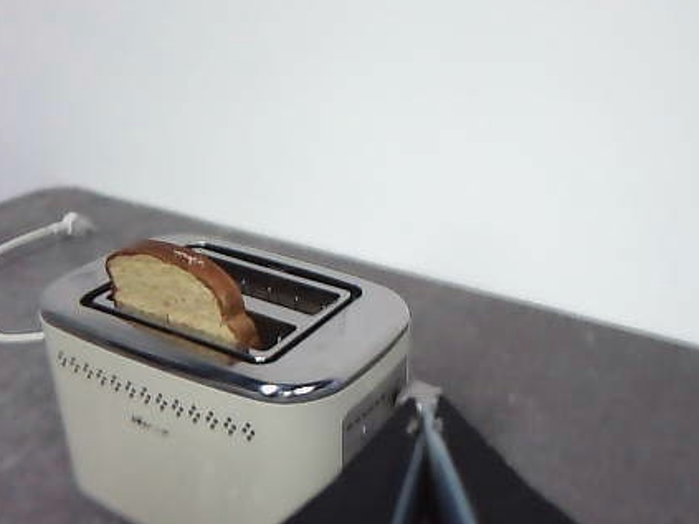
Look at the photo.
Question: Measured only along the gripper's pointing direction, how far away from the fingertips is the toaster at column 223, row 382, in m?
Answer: 0.284

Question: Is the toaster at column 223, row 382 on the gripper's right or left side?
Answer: left

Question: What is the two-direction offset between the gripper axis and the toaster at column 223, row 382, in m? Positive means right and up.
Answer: -0.120, -0.149

